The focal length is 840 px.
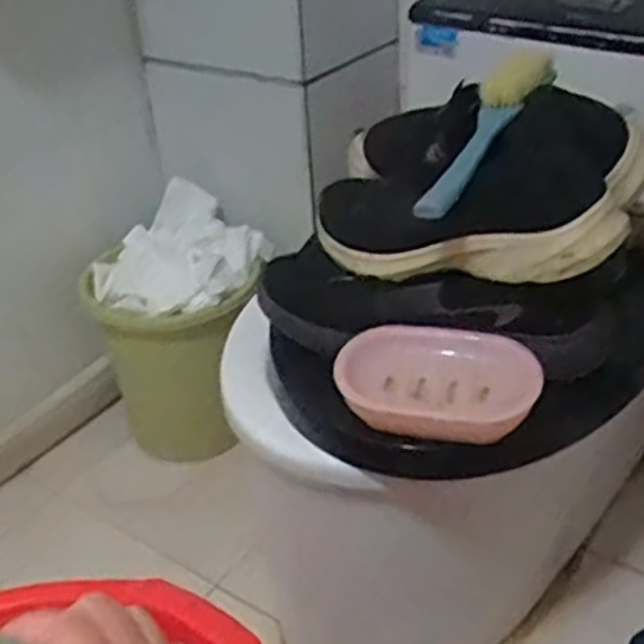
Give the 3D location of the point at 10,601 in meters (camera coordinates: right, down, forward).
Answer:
(-0.226, 0.203, 0.624)

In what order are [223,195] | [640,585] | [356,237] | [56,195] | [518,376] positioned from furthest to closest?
1. [223,195]
2. [56,195]
3. [640,585]
4. [356,237]
5. [518,376]

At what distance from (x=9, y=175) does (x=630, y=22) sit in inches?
30.08

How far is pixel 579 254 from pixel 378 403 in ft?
0.580

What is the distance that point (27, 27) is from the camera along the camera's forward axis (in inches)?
42.99

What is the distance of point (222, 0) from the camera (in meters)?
1.080

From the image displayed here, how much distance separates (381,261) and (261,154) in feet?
1.852

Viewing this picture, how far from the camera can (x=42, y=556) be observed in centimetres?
108.8

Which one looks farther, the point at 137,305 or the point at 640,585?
the point at 137,305

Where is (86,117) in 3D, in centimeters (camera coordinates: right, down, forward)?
(-32.4, -28.2, 115.9)

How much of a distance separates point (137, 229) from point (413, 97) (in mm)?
425

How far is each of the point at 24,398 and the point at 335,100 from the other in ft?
1.924

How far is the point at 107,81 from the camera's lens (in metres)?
1.167

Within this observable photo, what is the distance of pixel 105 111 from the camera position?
1179 mm

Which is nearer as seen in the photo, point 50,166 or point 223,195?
point 50,166

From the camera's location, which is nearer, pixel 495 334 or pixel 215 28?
pixel 495 334

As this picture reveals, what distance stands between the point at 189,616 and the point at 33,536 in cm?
59.0

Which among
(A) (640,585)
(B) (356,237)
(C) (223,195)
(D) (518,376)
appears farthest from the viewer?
(C) (223,195)

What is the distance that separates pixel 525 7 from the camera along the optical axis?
2.856ft

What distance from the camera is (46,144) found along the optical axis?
43.74 inches

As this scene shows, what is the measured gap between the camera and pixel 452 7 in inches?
36.54

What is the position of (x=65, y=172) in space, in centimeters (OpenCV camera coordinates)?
(-34.8, -20.3, 114.7)

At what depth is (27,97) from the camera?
1.069 m
